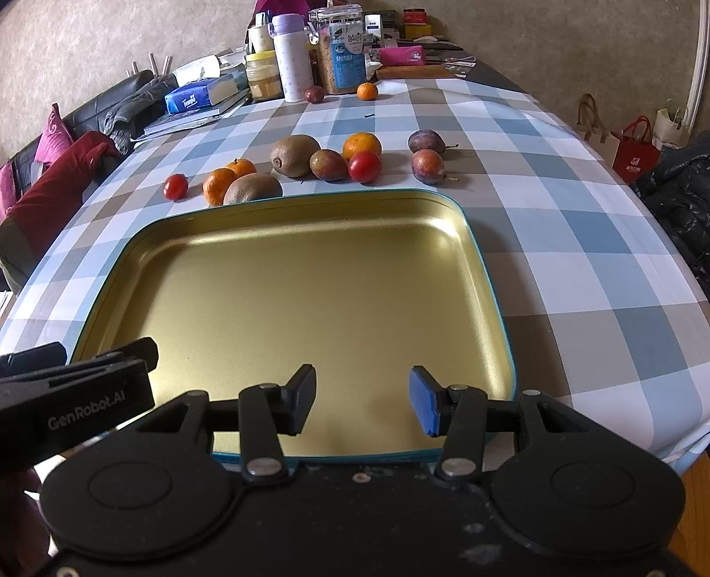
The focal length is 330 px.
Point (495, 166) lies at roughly 35.4 cm from the camera.
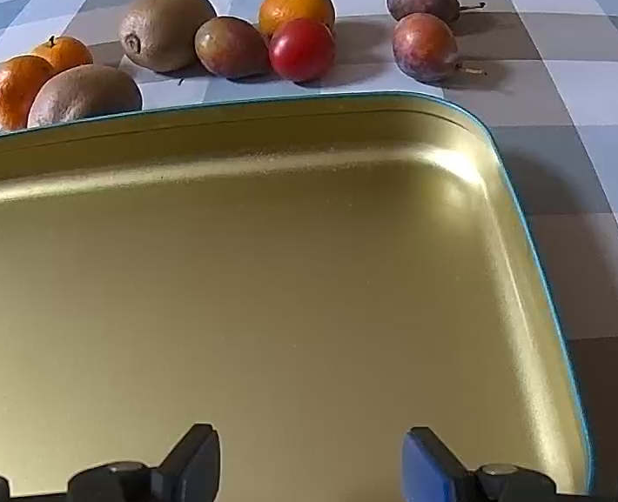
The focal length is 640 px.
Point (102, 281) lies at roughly 26.1 cm from the camera.
